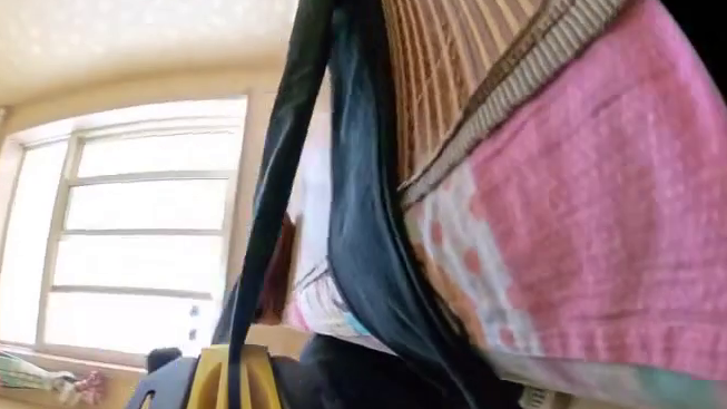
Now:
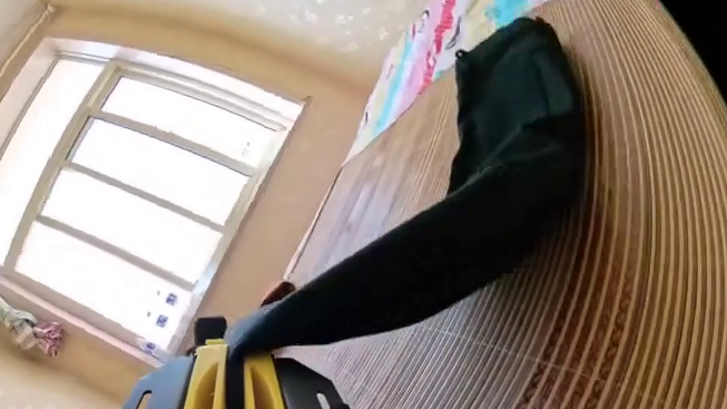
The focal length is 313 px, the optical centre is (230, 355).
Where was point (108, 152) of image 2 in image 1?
[95, 209]
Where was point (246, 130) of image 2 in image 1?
[209, 142]
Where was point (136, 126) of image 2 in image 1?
[112, 179]
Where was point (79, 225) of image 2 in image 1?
[91, 281]
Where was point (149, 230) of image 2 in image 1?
[153, 262]
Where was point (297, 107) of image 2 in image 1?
[243, 102]
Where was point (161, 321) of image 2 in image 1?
[192, 334]
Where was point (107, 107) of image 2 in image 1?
[81, 173]
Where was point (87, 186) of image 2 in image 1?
[87, 245]
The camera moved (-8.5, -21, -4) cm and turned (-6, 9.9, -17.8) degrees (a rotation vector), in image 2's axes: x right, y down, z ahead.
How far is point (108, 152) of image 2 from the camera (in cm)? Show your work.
In image 1: (95, 209)
Lens distortion: too large to triangulate
Depth ≈ 184.3 cm
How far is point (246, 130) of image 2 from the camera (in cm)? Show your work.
In image 1: (209, 142)
Lens distortion: too large to triangulate
Depth ≈ 176.9 cm
